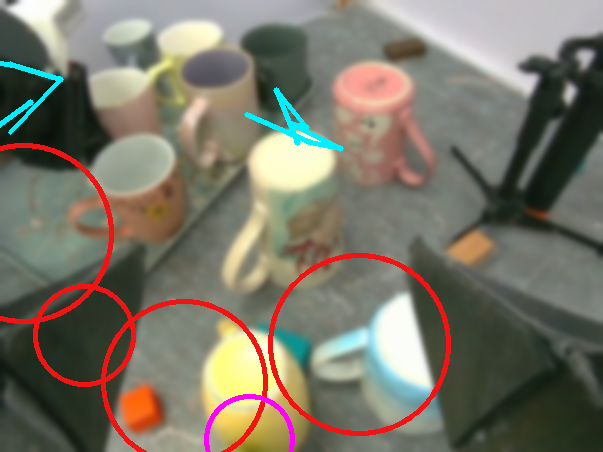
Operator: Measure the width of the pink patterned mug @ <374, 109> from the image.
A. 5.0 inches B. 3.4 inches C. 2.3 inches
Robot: B
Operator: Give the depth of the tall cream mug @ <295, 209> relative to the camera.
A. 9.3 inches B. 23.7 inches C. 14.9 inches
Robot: C
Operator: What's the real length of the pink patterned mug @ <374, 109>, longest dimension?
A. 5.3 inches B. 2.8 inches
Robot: A
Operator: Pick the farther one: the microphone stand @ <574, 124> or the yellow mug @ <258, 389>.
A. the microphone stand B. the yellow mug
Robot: A
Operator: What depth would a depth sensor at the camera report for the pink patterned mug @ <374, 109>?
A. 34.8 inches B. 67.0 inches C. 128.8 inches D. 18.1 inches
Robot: D
